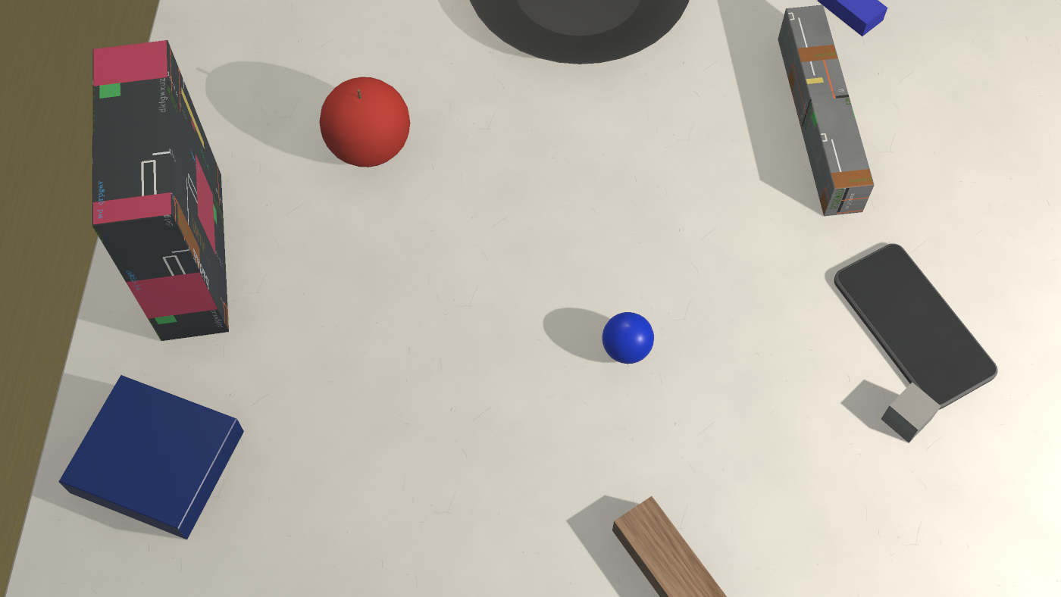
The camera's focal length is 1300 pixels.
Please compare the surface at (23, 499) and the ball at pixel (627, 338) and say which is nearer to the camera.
The ball at pixel (627, 338)

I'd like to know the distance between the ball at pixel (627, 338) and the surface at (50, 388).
122.8 centimeters

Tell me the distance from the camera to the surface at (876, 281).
110.7 centimeters

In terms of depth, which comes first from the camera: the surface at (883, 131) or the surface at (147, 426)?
The surface at (147, 426)

